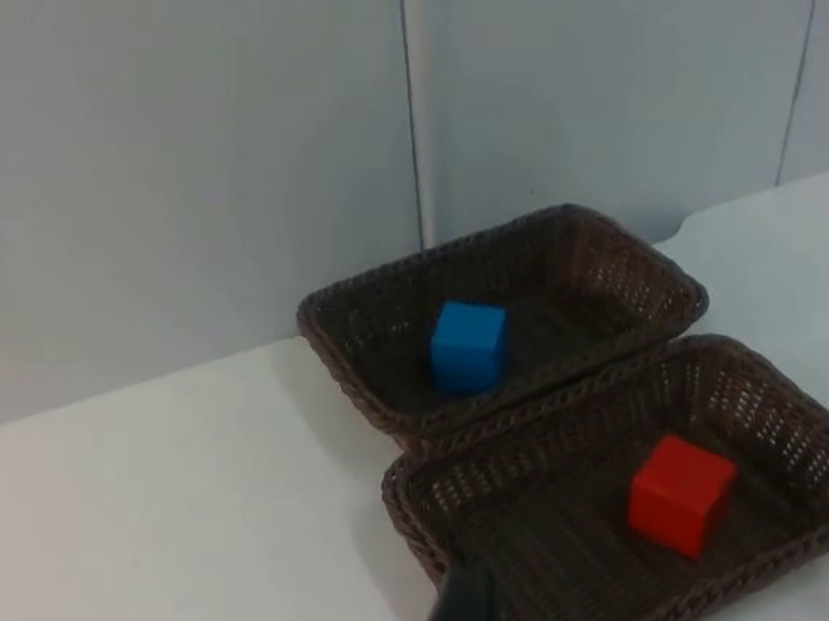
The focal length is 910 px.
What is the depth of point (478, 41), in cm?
72.5
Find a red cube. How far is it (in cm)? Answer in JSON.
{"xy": [683, 493], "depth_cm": 57.5}
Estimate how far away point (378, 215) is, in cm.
78.1
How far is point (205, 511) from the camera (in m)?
0.667
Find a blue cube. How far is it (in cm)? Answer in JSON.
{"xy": [468, 347], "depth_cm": 68.5}
